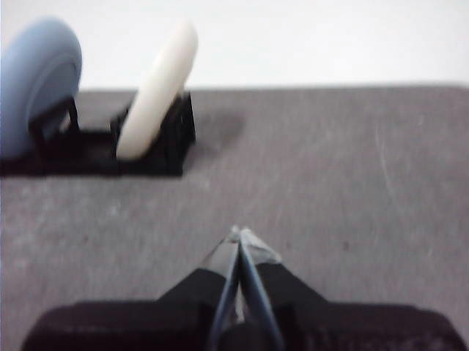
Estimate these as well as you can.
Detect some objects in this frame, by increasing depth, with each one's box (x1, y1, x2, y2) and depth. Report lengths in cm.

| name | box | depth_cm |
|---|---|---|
| white plate | [117, 20, 198, 160] | 33.9 |
| blue plate | [0, 18, 81, 159] | 37.3 |

